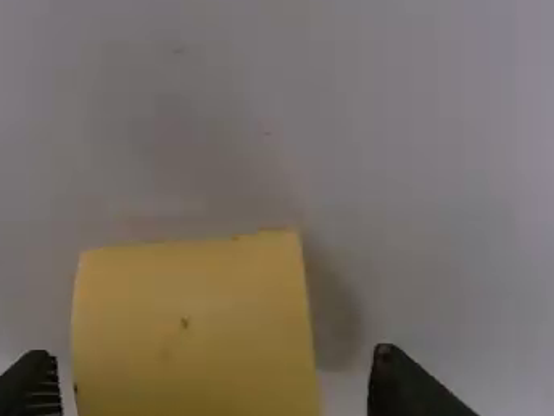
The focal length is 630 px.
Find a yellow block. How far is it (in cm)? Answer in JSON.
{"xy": [197, 392], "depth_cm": 7.8}
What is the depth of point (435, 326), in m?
0.098
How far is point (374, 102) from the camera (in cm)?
8.1
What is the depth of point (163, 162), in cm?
8.7
